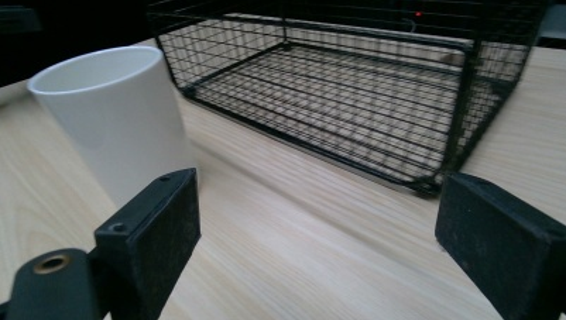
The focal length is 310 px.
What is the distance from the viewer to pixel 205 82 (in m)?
0.408

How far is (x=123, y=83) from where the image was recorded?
0.159 meters

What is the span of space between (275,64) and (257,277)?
0.326 m

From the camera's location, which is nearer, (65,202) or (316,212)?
(316,212)

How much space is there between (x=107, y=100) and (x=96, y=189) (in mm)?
129

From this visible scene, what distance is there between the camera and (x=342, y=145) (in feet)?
0.871

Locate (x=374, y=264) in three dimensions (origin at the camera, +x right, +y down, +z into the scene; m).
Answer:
(0.053, 0.060, 0.175)

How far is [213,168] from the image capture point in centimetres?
26.1

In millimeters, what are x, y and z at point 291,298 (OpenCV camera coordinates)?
(5, 75, 165)

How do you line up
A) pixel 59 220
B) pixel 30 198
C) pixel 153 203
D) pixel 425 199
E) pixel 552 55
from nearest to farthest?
pixel 153 203
pixel 425 199
pixel 59 220
pixel 30 198
pixel 552 55

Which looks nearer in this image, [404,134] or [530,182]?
[530,182]

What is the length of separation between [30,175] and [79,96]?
19.1cm

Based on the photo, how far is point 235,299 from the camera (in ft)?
0.550

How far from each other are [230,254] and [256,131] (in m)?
0.139

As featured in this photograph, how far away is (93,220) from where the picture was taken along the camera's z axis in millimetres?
227

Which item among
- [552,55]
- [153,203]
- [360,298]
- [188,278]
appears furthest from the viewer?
[552,55]

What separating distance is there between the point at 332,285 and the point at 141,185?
0.431 ft

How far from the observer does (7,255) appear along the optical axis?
0.210m

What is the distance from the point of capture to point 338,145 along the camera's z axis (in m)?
0.265

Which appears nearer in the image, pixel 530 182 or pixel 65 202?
pixel 530 182

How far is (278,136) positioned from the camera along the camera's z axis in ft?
0.914

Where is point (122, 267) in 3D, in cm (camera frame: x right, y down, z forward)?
(-3.2, 2.1, 6.1)

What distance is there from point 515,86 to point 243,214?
30.1cm
